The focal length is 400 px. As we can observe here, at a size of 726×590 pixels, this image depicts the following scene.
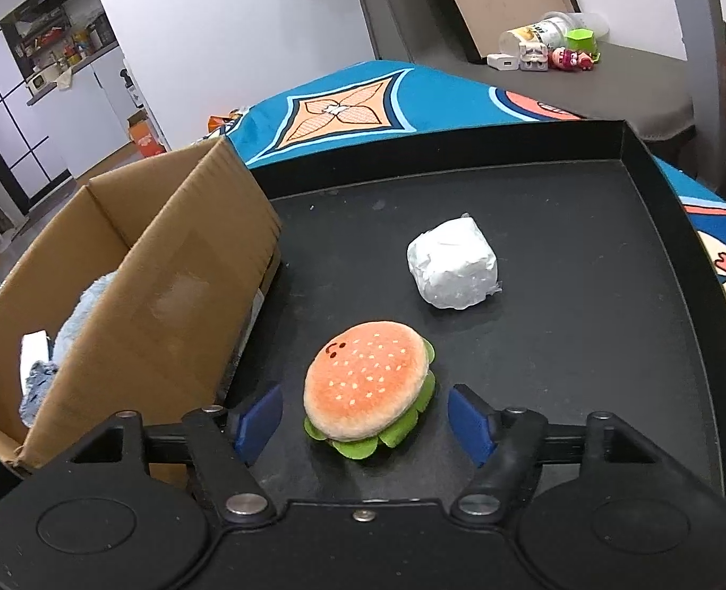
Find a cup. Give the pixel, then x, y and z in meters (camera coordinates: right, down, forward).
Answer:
[549, 45], at (0.314, -0.420, 0.515)

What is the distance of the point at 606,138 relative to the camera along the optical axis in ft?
0.762

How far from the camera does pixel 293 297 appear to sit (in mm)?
244

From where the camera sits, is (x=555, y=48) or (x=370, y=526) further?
(x=555, y=48)

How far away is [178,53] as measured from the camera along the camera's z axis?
112.3cm

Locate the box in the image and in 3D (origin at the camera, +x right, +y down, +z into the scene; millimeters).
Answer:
[156, 306], at (-86, 5, 150)

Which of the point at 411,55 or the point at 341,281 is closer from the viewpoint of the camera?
the point at 341,281

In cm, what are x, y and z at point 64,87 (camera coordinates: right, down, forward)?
(-186.1, -128.8, 168.2)

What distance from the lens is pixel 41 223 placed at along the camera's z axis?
2.039 metres

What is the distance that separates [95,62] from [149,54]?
4.115 feet

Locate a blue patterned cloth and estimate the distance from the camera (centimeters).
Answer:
(352,103), 44.4 centimeters

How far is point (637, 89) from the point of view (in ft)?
1.295

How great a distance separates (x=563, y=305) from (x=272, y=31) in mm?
1509

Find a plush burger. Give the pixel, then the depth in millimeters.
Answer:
[368, 384], 153 millimeters

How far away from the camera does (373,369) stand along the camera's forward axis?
157mm

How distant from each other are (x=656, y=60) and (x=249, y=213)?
2.424 feet

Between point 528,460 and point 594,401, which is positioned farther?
point 594,401

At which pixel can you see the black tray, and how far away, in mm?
[617,369], 154 mm

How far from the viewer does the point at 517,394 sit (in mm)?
164

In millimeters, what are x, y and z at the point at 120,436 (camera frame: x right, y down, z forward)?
(-59, 34, 78)

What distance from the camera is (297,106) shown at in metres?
0.499

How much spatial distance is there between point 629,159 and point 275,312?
26.6 centimetres
